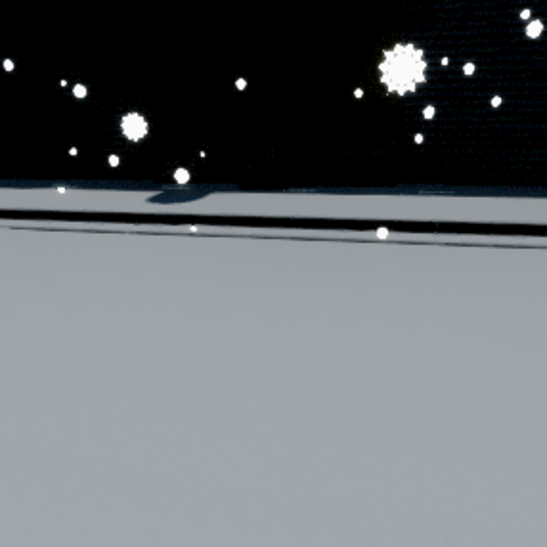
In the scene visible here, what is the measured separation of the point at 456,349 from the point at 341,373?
1.22 meters

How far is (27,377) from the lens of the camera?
17.9ft

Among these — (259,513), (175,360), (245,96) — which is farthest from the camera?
(245,96)

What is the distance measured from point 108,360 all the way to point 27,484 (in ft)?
6.37

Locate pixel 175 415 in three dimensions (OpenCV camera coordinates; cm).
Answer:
(-78, 114, 471)

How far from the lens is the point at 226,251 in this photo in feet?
30.6

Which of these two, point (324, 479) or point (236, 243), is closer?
point (324, 479)

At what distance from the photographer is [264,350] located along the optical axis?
586 centimetres

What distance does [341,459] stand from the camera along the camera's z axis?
4072 millimetres

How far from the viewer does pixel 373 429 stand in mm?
4454

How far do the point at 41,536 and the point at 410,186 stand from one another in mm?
10229

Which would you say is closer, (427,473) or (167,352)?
(427,473)

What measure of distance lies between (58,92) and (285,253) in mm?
7593

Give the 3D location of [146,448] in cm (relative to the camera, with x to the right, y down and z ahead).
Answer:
(-93, 128, 429)

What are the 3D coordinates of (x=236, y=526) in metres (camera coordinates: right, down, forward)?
(-0.23, 1.51, 3.43)

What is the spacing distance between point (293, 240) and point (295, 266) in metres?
1.39

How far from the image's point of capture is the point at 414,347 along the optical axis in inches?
230

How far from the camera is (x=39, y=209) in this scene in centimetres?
1134

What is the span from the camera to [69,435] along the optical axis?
4.50 meters

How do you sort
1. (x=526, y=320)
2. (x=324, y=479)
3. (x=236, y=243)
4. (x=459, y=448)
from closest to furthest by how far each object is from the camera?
(x=324, y=479) < (x=459, y=448) < (x=526, y=320) < (x=236, y=243)

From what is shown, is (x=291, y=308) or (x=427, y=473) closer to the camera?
(x=427, y=473)

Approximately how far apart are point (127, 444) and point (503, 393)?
3034 mm

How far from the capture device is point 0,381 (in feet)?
17.8
